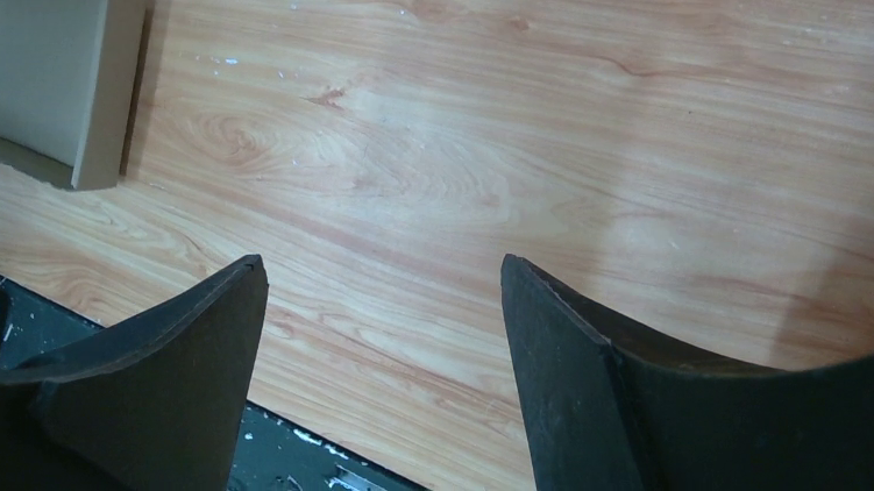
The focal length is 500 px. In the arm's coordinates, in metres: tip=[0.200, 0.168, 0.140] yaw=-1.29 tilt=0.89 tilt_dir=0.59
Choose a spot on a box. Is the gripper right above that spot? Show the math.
Box: pixel (29, 25)
Where the gripper would land: (459, 232)
Offset right in the picture: about -0.332 m
Offset up in the picture: about 0.153 m
Picture right, in the arm's axes = (cos(yaw), sin(yaw)) = (cos(-1.29), sin(-1.29)) = (0.277, -0.961)
Picture up, in the arm's axes = (-sin(yaw), cos(yaw)) = (0.961, 0.277)
Move = offset right * picture right + offset up * picture up = -0.332 * (0.277, -0.961) + 0.153 * (0.961, 0.277) = (0.055, 0.361) m
New position = tip + move = (0.200, 0.168) + (0.055, 0.361) = (0.255, 0.529) m
Distance to move = sqrt(0.055^2 + 0.361^2) = 0.365 m
Lined up (within 0.02 m)? 0.365 >= 0.02, so no
